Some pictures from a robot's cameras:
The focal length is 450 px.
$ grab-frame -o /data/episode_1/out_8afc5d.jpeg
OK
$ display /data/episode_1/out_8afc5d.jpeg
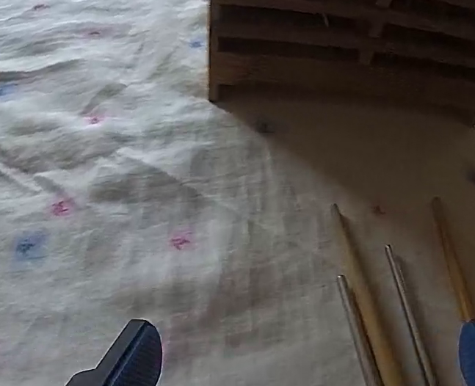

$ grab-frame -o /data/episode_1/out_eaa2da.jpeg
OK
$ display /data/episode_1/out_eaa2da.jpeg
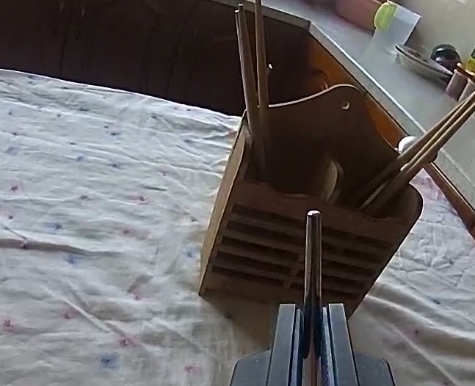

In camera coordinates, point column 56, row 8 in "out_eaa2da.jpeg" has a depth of 118cm.
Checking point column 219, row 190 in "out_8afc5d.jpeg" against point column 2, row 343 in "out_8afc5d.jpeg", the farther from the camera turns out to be point column 219, row 190 in "out_8afc5d.jpeg".
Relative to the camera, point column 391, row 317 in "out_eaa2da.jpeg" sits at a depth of 45cm.
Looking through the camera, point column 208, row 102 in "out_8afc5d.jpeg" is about 23cm away.
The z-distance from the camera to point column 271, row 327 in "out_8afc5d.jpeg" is 16cm.
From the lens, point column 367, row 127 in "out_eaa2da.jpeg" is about 39cm away.
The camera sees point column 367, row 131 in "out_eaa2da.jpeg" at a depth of 39cm.
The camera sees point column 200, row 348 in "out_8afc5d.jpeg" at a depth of 15cm.
